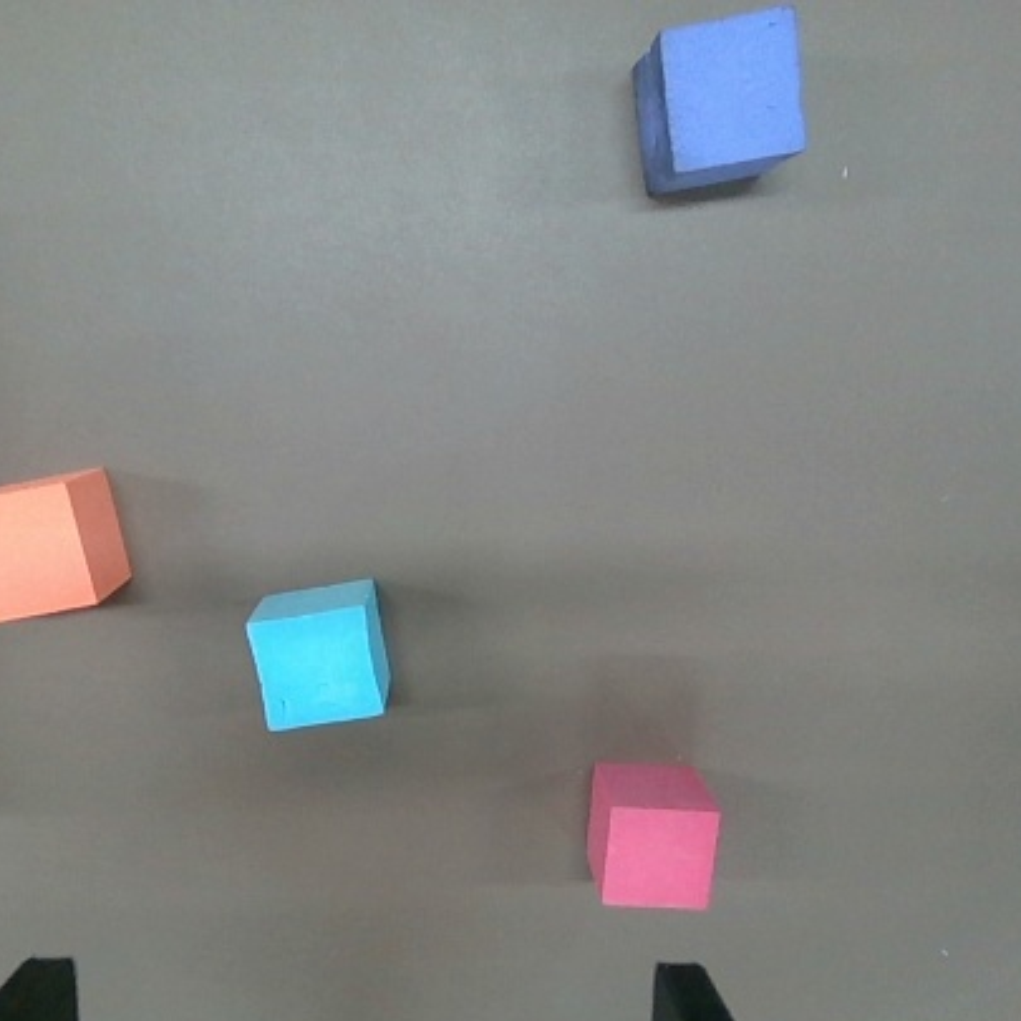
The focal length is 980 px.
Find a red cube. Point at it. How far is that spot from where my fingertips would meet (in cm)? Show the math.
Where the fingertips would meet: at (370, 985), depth ~ 16.4 cm
Red cube: at (656, 835), depth ~ 51.7 cm
Ahead = object depth - fingertip depth = 51.7 - 16.4 = 35.3 cm
Right of the fingertips ~ 13.0 cm
Down from the fingertips ~ 5.4 cm
Total distance = sqrt(ahead**2 + right**2 + down**2) = sqrt(35.3**2 + 13.0**2 + 5.4**2) = 38.0 cm
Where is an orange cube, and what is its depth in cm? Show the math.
Location: (39, 548)
Opposite edges: (27, 483), (58, 613)
Apparent span = sqrt((58 - 27)**2 + (613 - 483)**2) = 134 px
Physical span ~ 6.5 cm
Distance = focal length * physical span / apparent span = 980 * 6.5 / 134 = 47.5 cm
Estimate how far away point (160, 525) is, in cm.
53.5
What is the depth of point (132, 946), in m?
0.607
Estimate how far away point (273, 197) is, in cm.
48.9
